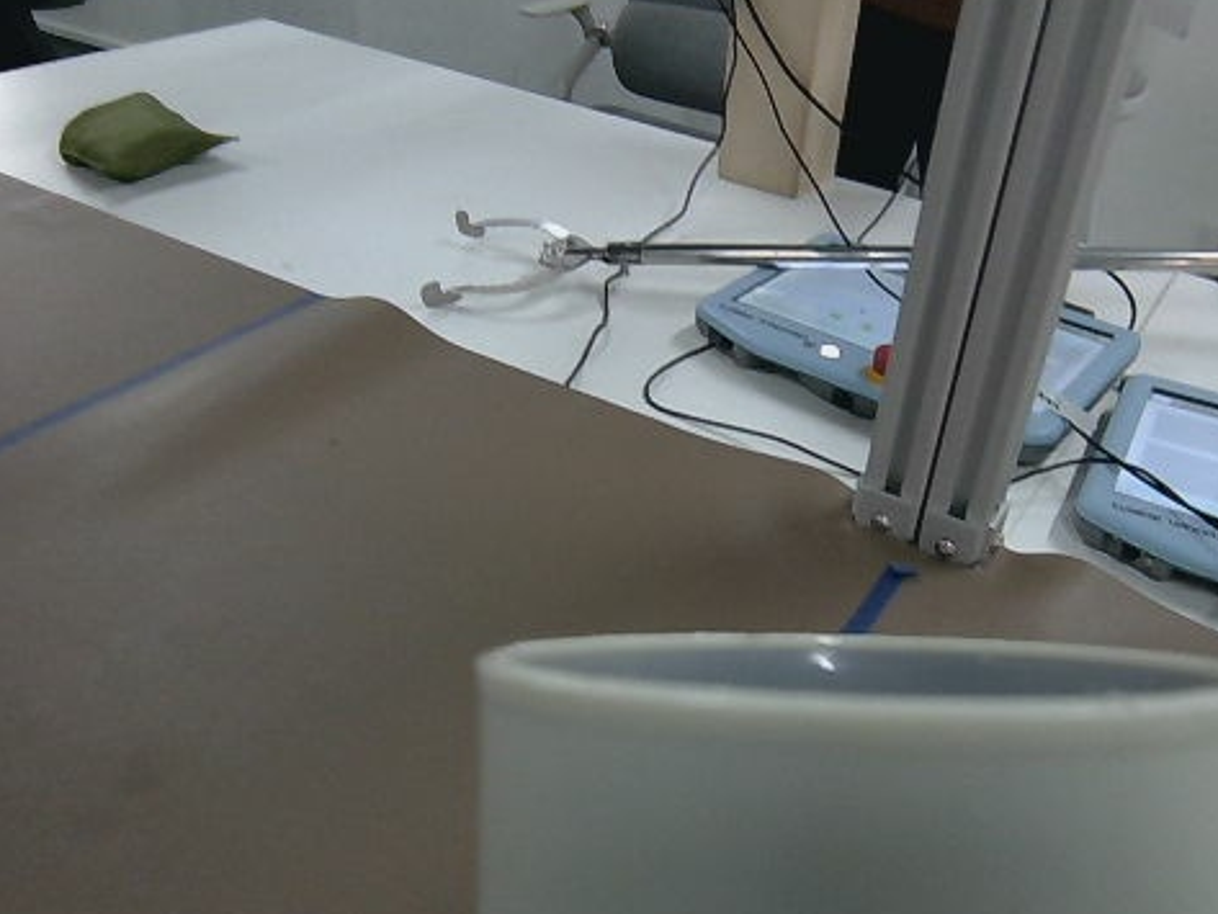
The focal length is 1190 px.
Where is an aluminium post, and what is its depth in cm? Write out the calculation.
Pixel: (969, 233)
Opposite edges: (922, 202), (1078, 247)
Span in the image = sqrt((1078 - 922)**2 + (247 - 202)**2) = 162 px
Real span ~ 6.3 cm
Distance = focal length * real span / span in the image = 1190 * 6.3 / 162 = 46.3 cm
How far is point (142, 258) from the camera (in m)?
0.735
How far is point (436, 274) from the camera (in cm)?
98.4
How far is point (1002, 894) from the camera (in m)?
0.161
